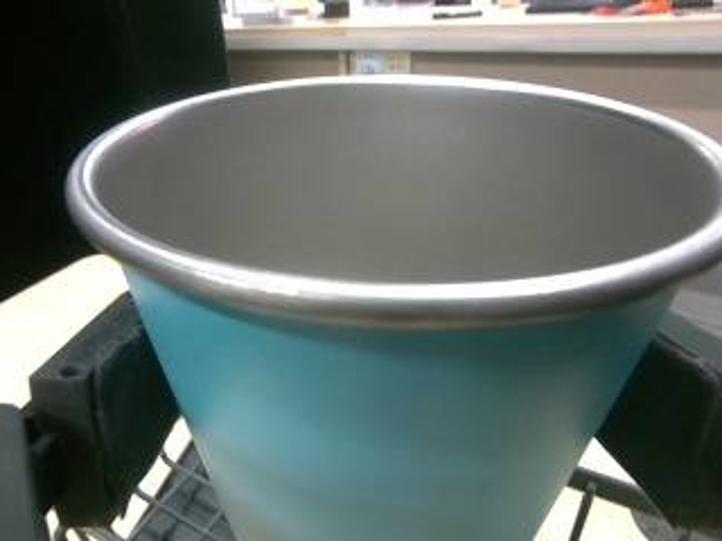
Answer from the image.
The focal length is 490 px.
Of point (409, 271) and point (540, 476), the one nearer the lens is point (540, 476).
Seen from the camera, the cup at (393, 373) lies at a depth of 46 mm.
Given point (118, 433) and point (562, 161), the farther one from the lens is point (562, 161).
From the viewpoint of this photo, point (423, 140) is 115 mm away.
